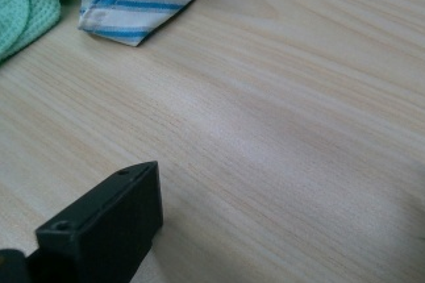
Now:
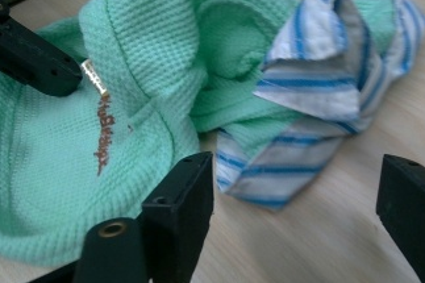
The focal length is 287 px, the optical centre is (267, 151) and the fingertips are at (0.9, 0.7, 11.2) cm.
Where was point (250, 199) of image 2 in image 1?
[108, 32]
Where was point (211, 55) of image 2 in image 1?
out of view
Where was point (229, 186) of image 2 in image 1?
[84, 14]
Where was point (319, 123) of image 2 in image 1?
out of view
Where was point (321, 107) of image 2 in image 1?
out of view
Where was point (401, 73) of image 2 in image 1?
out of view
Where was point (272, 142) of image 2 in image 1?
out of view
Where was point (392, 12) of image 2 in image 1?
out of view
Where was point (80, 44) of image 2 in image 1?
out of view
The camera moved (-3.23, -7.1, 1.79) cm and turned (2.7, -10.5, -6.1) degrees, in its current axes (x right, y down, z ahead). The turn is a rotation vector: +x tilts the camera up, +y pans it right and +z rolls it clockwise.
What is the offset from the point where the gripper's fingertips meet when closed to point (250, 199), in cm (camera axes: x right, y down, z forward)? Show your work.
Same point in image 1: (108, 32)
Lens distortion: small
With the camera's turn undone = (108, 32) rotated by (-2.7, 10.5, 6.1) degrees = (184, 44)
Parallax in y = 44 − 199 = -155 px
Pixels from centre = 44 − 151 = -107 px
Depth = (focal length × move down − pixels from centre × move ahead) ÷ parallax = (287 × (-7.1) − (-107) × 1.79) ÷ (-155) = (-2037.7 − (-191.53)) ÷ (-155) = -1846.17 ÷ (-155) = 11.9 cm
Right of the camera = (x − centre x) × depth ÷ focal length = (250 − 267) × 11.9 ÷ 287 = -0.7 cm
Down from the camera = (y − centre y) × depth ÷ focal length = (199 − 151) × 11.9 ÷ 287 = 2.0 cm
From the fingertips = (right, down, depth) − fingertips = (-0.7, 2.0, 11.9) − (0.9, 0.7, 11.2) = (-1.6, 1.3, 0.7) cm
Would closing now pinch that exact spot? maybe
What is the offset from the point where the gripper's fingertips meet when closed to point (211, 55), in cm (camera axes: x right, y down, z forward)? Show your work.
Same point in image 1: out of view, so can't triangulate
Depth ≈ 14.7 cm
Right of the camera = (x − centre x) × depth ÷ focal length = (211 − 267) × 14.7 ÷ 287 = -2.9 cm
Down from the camera = (y − centre y) × depth ÷ focal length = (55 − 151) × 14.7 ÷ 287 = -4.9 cm
From the fingertips = (right, down, depth) − fingertips = (-2.9, -4.9, 14.7) − (0.9, 0.7, 11.2) = (-3.8, -5.6, 3.5) cm
Would closing now pinch that exact spot? no
